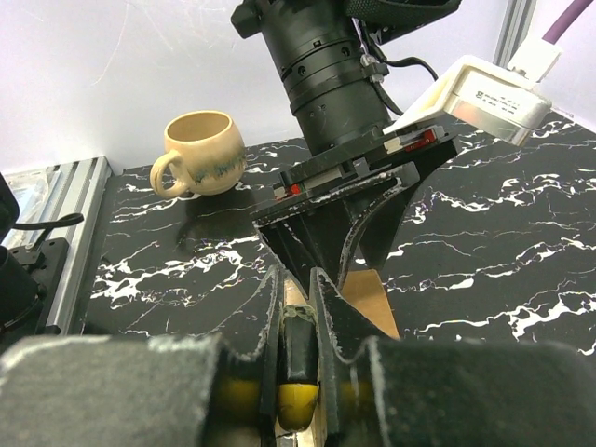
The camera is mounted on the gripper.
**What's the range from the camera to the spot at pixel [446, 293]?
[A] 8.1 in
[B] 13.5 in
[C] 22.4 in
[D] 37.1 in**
B

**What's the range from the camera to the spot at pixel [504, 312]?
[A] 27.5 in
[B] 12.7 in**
B

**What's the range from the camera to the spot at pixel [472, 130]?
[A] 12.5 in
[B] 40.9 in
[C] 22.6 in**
C

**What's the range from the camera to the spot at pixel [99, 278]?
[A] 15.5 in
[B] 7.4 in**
A

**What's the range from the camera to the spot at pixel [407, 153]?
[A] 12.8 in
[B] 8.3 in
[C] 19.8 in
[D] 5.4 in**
B

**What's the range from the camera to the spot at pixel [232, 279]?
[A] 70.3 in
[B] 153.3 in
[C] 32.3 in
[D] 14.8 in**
D

